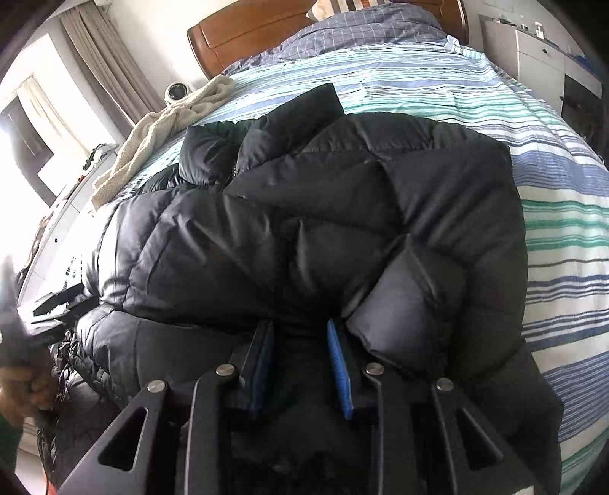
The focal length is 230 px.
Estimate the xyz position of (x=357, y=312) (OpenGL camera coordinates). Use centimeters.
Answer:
(2.4, -2.2, -10.0)

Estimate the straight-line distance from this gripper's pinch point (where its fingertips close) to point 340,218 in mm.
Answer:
67

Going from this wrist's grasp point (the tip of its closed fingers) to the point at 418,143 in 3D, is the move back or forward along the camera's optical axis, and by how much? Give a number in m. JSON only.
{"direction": "forward", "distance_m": 0.027}

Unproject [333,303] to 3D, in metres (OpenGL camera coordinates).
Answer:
(0.015, -0.020, -0.112)

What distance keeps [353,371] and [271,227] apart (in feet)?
0.259

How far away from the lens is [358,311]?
101 mm

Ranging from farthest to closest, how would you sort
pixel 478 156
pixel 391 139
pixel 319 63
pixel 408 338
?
pixel 319 63, pixel 391 139, pixel 478 156, pixel 408 338

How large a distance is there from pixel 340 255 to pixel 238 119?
470mm

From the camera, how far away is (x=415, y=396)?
0.062 metres

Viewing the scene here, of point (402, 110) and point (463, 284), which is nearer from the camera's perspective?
point (463, 284)

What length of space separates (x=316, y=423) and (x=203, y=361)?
63mm

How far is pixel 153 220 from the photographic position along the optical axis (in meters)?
0.139

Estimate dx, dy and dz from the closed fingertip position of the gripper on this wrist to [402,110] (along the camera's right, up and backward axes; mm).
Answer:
(137, 247, -120)

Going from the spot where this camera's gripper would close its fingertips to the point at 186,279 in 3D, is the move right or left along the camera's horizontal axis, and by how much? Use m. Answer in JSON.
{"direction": "left", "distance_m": 0.063}

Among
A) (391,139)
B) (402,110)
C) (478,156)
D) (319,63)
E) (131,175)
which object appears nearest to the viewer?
(478,156)

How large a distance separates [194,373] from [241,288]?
0.050 metres

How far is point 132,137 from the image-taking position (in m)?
0.530

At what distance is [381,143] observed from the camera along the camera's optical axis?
0.174m

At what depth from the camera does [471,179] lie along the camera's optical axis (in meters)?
0.102

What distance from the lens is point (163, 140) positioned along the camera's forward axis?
55.0 cm

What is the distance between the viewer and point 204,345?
10.9 centimetres

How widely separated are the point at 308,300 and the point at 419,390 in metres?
0.067

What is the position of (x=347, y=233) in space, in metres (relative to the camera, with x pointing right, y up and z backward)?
(0.023, 0.015, -0.116)

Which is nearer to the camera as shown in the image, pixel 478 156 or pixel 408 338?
pixel 408 338

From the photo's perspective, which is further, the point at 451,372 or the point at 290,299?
the point at 290,299

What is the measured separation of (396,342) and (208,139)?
0.283m

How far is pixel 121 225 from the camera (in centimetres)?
15.5
